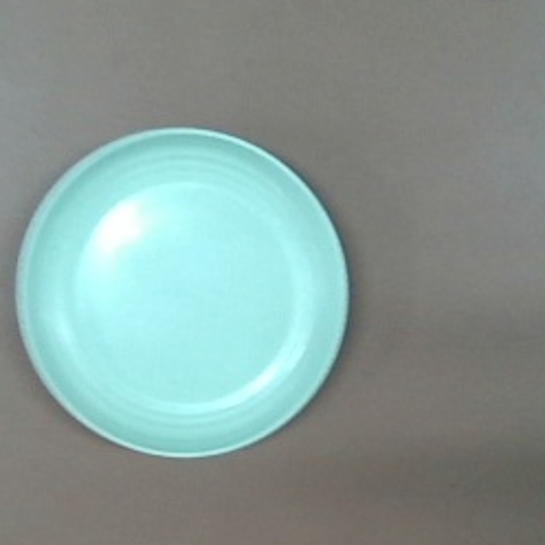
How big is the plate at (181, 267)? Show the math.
Physical size ≈ 19.9 cm
Opposite edges: (18, 292), (346, 292)
Apparent size = 346 - 18 = 328 px
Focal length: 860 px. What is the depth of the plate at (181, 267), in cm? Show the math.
Distance from the camera = focal length × physical size / apparent size = 860 × 19.9 / 328 = 52.2 cm
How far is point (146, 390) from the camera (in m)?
0.549
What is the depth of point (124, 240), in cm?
53.1
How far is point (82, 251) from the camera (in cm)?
53.0
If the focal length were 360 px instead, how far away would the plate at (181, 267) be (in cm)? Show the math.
Distance from the camera = focal length × physical size / apparent size = 360 × 19.9 / 328 = 21.8 cm
